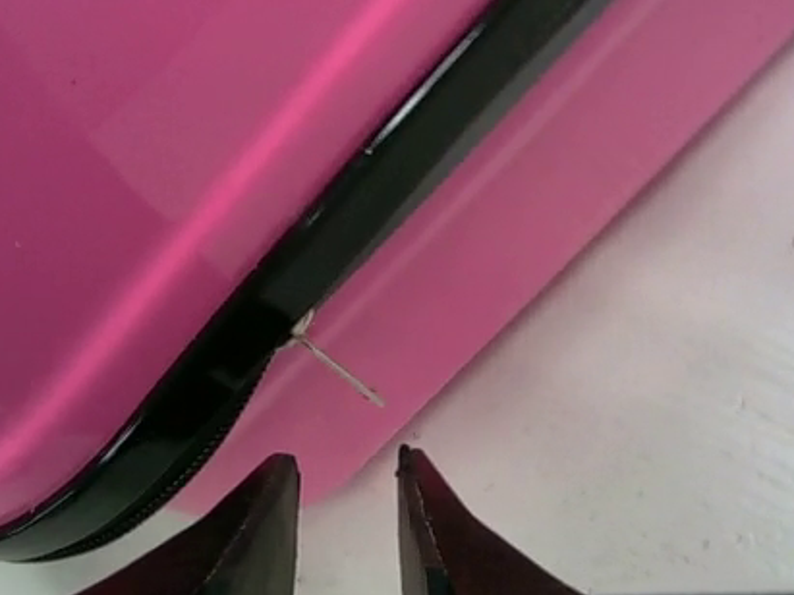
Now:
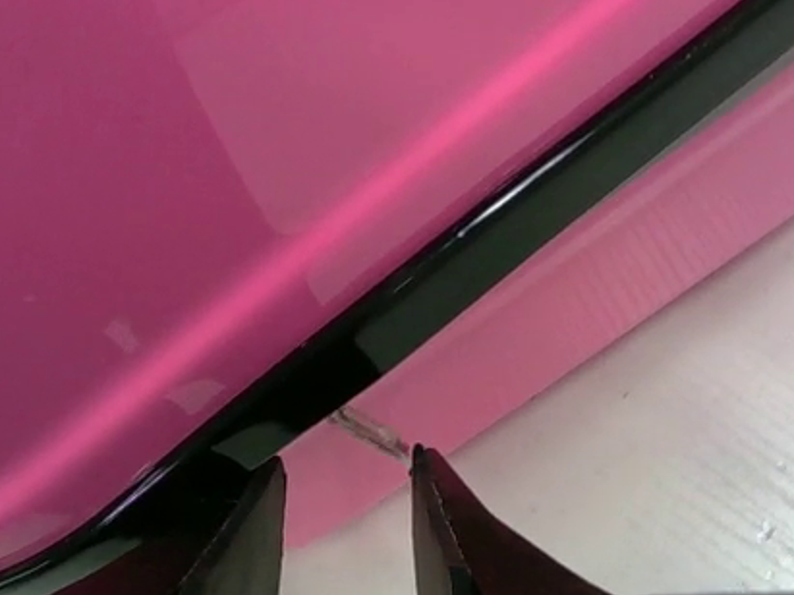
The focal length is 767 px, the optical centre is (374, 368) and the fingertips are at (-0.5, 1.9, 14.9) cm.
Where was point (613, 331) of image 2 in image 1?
[571, 248]
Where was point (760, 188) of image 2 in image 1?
[672, 89]
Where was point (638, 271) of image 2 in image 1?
[576, 183]
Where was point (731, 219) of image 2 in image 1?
[654, 125]
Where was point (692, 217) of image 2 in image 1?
[611, 129]
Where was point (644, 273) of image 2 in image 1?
[581, 189]
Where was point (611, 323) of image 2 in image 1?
[566, 239]
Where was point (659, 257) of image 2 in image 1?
[592, 172]
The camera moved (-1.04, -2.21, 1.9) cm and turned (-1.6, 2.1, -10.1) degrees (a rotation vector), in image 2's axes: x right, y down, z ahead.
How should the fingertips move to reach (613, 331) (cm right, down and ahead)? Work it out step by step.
Match in image 1: (571, 248)
Lens distortion: small
With the camera's turn undone = (571, 248) rotated by (1.6, -2.1, 10.1) degrees = (562, 261)
Parallax in y = 261 − 331 = -70 px
Pixels from centre = 261 − 368 = -107 px
Depth = (focal length × move down − pixels from centre × move ahead) ÷ parallax = (767 × (-2.21) − (-107) × 1.9) ÷ (-70) = (-1695.07 − (-203.3)) ÷ (-70) = -1491.77 ÷ (-70) = 21.3 cm
Right of the camera = (x − centre x) × depth ÷ focal length = (613 − 374) × 21.3 ÷ 767 = 6.6 cm
Down from the camera = (y − centre y) × depth ÷ focal length = (331 − 368) × 21.3 ÷ 767 = -1.0 cm
From the fingertips = (right, down, depth) − fingertips = (6.6, -1.0, 21.3) − (-0.5, 1.9, 14.9) = (7.1, -2.9, 6.4) cm
Between the fingers? no
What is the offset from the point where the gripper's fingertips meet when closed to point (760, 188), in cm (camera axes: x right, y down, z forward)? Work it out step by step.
Match in image 1: (672, 89)
Lens distortion: small
With the camera's turn undone = (672, 89) rotated by (1.6, -2.1, 10.1) degrees = (689, 123)
Parallax in x = 689 − 760 = -71 px
Pixels from centre = 689 − 374 = 315 px
Depth = (focal length × move right − pixels from centre × move ahead) ÷ parallax = (767 × (-1.04) − 315 × 1.9) ÷ (-71) = (-797.68 − 598.5) ÷ (-71) = -1396.18 ÷ (-71) = 19.7 cm
Right of the camera = (x − centre x) × depth ÷ focal length = (760 − 374) × 19.7 ÷ 767 = 9.9 cm
Down from the camera = (y − centre y) × depth ÷ focal length = (188 − 368) × 19.7 ÷ 767 = -4.6 cm
From the fingertips = (right, down, depth) − fingertips = (9.9, -4.6, 19.7) − (-0.5, 1.9, 14.9) = (10.4, -6.5, 4.8) cm
Between the fingers? no
